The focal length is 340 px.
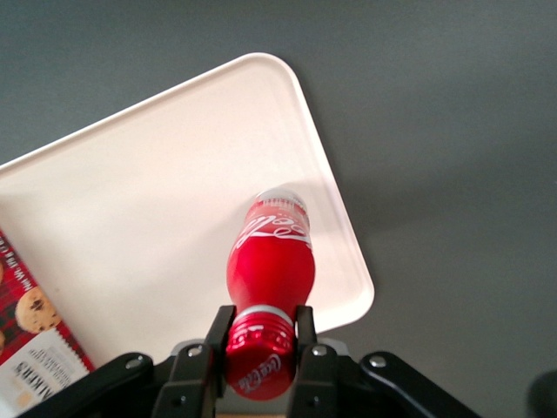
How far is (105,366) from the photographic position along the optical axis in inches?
4.01

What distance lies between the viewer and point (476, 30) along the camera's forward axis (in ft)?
0.867

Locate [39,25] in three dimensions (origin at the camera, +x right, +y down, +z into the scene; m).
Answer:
(-0.199, -0.151, 0.273)

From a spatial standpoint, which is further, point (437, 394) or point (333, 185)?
point (333, 185)

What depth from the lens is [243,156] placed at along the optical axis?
0.970ft

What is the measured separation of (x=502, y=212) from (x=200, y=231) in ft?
0.919

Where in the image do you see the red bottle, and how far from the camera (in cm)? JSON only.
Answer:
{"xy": [271, 262], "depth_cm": 17.1}

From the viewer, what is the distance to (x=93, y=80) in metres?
0.283

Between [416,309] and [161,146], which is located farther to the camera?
[416,309]

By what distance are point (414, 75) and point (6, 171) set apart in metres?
0.371

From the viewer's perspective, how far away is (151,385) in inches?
3.92

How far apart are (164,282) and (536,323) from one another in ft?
1.238

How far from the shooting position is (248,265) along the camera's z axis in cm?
17.3

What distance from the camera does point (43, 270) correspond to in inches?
12.93

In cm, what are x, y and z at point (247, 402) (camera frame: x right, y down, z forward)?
(-3.6, 20.1, 34.6)

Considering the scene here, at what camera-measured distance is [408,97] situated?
0.280 metres

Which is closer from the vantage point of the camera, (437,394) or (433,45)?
(437,394)

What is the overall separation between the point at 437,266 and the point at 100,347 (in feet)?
1.164

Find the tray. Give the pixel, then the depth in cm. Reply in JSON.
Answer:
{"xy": [130, 209], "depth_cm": 31.2}
